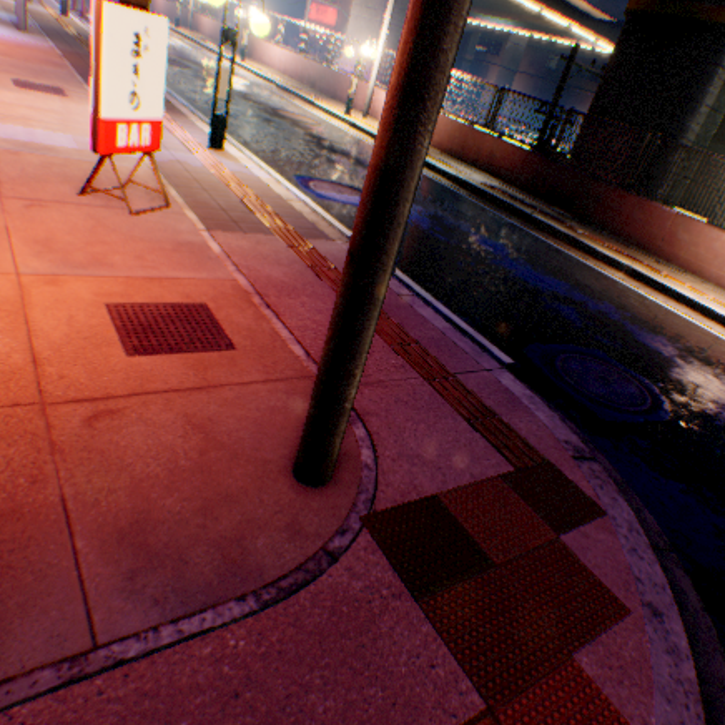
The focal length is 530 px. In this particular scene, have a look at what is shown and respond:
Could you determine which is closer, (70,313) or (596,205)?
(70,313)

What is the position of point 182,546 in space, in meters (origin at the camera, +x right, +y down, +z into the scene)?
(-0.73, 0.76, 2.28)

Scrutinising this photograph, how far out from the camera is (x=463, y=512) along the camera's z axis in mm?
2807

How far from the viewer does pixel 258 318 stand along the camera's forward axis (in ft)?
13.6

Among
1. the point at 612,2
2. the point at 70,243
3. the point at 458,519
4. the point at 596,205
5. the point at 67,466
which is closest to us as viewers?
the point at 67,466

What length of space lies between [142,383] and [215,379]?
40 cm

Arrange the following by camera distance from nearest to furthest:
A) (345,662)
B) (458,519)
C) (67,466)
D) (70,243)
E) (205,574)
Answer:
(345,662)
(205,574)
(67,466)
(458,519)
(70,243)

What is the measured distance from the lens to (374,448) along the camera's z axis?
315 cm

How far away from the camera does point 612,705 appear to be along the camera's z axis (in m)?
2.04

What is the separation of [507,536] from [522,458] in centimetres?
75

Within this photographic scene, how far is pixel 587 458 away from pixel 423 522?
1.56 m

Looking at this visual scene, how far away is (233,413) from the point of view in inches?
122

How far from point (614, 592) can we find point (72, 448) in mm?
2708

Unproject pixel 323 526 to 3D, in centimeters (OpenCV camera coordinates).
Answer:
(-17, 77, 253)

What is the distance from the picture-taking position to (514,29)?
47.1 m

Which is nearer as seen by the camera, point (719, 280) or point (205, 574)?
point (205, 574)

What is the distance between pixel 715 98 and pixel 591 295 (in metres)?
8.02

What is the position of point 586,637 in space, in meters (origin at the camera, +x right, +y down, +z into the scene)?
(1.01, 1.23, 2.29)

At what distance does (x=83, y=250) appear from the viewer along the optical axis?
4.40 metres

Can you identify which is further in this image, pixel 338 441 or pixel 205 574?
pixel 338 441

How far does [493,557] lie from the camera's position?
258 cm

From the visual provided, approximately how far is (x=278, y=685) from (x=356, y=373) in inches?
48.5

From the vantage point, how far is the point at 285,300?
14.9ft
